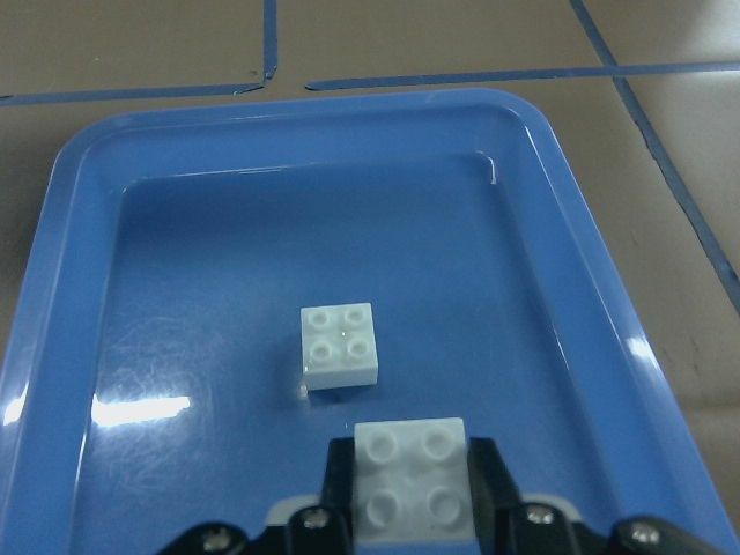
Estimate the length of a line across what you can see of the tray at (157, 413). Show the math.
True span ≈ 26.3 cm
Opposite edges: (15, 322), (637, 321)
Apparent span = √((637 - 15)² + (322 - 321)²) = 622 px
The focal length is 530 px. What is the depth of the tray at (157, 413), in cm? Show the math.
Depth = focal length · true span / apparent span = 530 · 26.3 / 622 = 22.4 cm
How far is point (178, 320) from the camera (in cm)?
25.9
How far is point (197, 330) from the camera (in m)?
0.257
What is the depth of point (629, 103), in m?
0.357
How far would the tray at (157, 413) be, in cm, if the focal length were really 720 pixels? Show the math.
Depth = focal length · true span / apparent span = 720 · 26.3 / 622 = 30.4 cm
